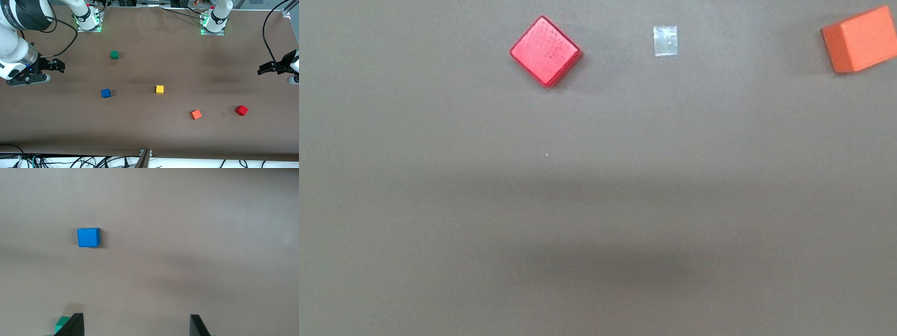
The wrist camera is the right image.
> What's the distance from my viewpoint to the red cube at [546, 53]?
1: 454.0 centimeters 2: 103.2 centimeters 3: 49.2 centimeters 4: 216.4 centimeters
3
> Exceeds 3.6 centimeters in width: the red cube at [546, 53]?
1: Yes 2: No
1
